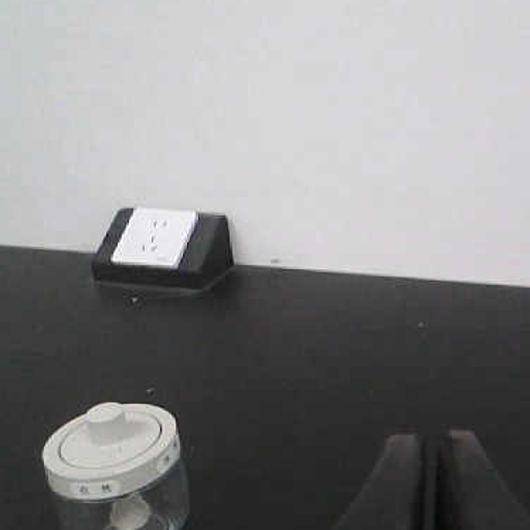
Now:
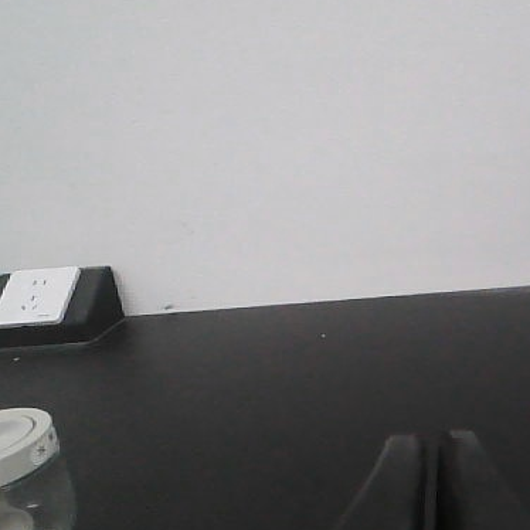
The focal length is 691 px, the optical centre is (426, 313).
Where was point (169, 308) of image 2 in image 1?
[276, 262]
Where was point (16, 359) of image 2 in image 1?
[134, 298]
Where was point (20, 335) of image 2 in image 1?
[139, 274]
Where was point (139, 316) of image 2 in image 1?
[247, 266]
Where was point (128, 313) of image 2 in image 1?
[237, 261]
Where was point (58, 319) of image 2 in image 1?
[175, 264]
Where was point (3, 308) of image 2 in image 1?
[125, 245]
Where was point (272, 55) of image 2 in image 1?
[408, 29]
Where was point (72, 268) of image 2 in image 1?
[191, 213]
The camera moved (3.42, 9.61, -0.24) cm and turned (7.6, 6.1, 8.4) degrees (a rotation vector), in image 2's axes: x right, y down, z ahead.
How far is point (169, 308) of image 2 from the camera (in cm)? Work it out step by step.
In image 1: (276, 262)
Lens distortion: small
Without the rotation = (276, 262) rotated by (-7.6, -6.1, -8.4) degrees = (197, 382)
Disparity in y = 382 - 308 = 74 px
Pixels from centre = 382 - 313 = 69 px
Depth = (focal length × move down - pixels from centre × move ahead) / disparity = (691 × 9.61 - 69 × (-0.24)) / 74 = (6640.51 - (-16.56)) / 74 = 6657.07 / 74 = 90.0 cm
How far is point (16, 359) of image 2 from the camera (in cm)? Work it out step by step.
In image 1: (134, 298)
Lens distortion: small
Without the rotation = (134, 298) rotated by (-7.6, -6.1, -8.4) degrees = (47, 443)
Disparity in y = 443 - 359 = 84 px
Pixels from centre = 443 - 313 = 130 px
Depth = (focal length × move down - pixels from centre × move ahead) / disparity = (691 × 9.61 - 130 × (-0.24)) / 84 = (6640.51 - (-31.2)) / 84 = 6671.71 / 84 = 79.4 cm
